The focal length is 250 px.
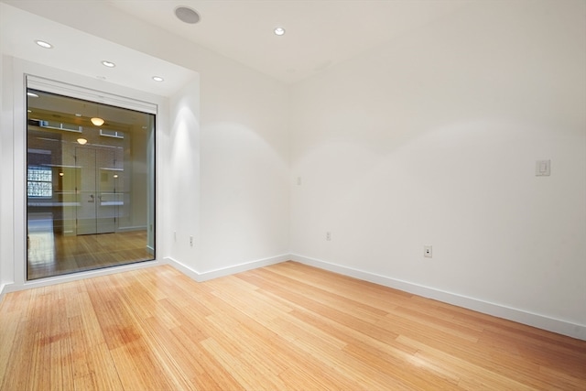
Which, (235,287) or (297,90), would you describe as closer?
(235,287)

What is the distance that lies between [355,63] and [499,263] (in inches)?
103

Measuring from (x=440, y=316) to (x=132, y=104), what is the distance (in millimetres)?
4305

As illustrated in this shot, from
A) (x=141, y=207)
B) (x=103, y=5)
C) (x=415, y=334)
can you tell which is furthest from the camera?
(x=141, y=207)

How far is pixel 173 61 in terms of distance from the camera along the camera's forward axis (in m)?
2.69

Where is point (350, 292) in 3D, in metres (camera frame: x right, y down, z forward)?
(0.61, 1.04, 2.66)

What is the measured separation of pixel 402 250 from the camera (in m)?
2.71

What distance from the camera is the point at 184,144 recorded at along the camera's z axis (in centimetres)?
322

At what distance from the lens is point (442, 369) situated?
1507 millimetres

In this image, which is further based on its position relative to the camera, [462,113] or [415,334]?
[462,113]

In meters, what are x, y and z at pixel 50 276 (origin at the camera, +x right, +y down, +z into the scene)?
(-2.74, 0.91, 2.81)

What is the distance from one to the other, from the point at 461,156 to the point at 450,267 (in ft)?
3.53

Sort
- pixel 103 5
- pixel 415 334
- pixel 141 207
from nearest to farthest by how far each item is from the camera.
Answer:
pixel 415 334 < pixel 103 5 < pixel 141 207

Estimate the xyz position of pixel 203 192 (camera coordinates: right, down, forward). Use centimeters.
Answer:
(-106, -3, 295)

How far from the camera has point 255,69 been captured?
11.2ft

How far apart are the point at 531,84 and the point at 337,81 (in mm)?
1966

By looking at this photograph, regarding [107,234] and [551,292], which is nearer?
[551,292]

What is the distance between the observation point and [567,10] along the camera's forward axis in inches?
72.6

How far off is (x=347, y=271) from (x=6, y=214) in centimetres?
371

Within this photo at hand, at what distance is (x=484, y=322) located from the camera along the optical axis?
2055mm

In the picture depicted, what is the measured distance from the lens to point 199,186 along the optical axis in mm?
2926

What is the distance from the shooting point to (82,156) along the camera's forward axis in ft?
9.96

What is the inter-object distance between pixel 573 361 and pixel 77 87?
16.7ft
